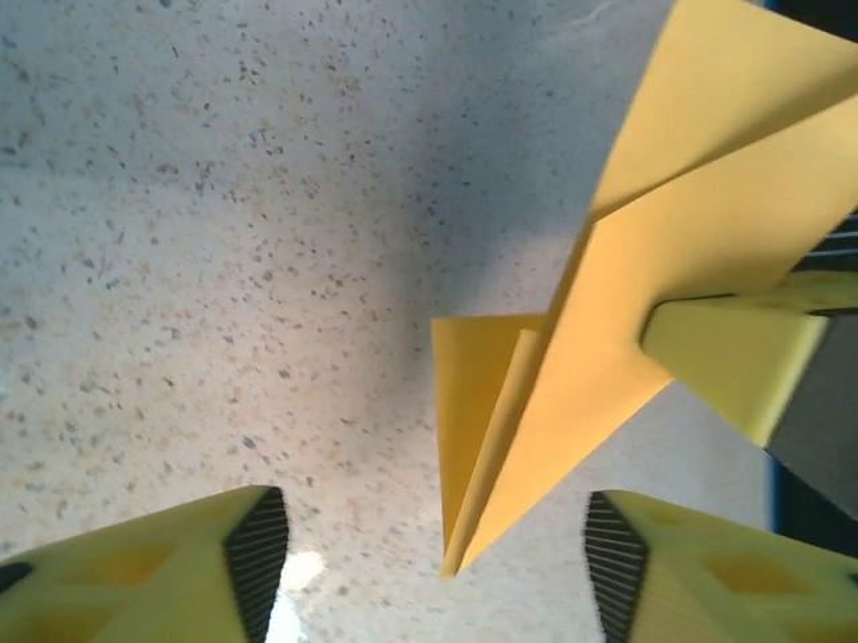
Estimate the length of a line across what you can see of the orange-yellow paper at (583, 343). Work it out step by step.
Real size ≈ 16.3 cm
Opposite edges: (444, 527), (820, 32)
Size in the image = √((820 − 444)² + (527 − 32)²) = 622 px
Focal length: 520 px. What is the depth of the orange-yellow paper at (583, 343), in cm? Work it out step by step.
Depth = focal length × real size / size in the image = 520 × 16.3 / 622 = 13.6 cm
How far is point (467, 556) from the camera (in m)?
0.16
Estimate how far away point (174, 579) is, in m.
0.06
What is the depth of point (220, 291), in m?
0.17
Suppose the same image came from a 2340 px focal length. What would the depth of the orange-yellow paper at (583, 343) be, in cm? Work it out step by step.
Depth = focal length × real size / size in the image = 2340 × 16.3 / 622 = 61.3 cm
